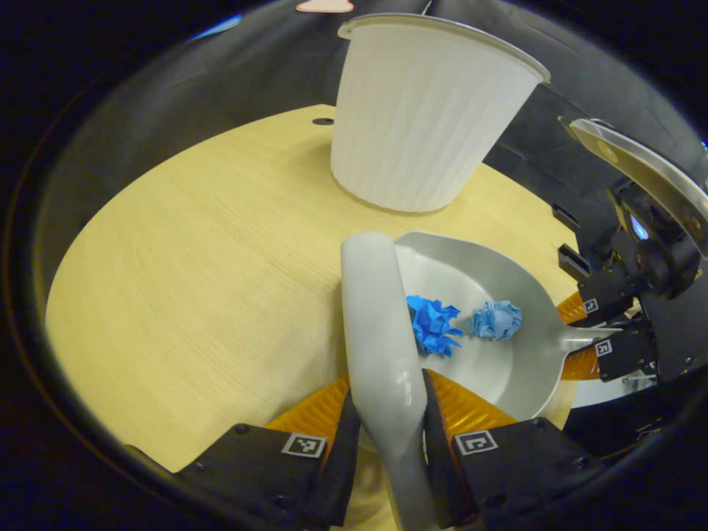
Let me know whether the wooden desktop at (196, 251) is farther from the camera than 40 cm. -> no
What's the distance to the grey plastic broom at (377, 317) from the camera position? Reply in plain English. -> Measured from the camera, the grey plastic broom at (377, 317) is 12.3 cm away.
How far is the surface at (384, 180) away from the wooden desktop at (196, 251)? Reply in plain English. -> The surface at (384, 180) and the wooden desktop at (196, 251) are 25.4 cm apart.
What depth would a depth sensor at the camera report for the surface at (258, 304)? Reply in plain English. -> Relative to the camera, the surface at (258, 304) sits at a depth of 21.8 cm.
camera to the surface at (219, 234) distance pls
Reply in plain English. -> The range from the camera to the surface at (219, 234) is 25.9 cm.
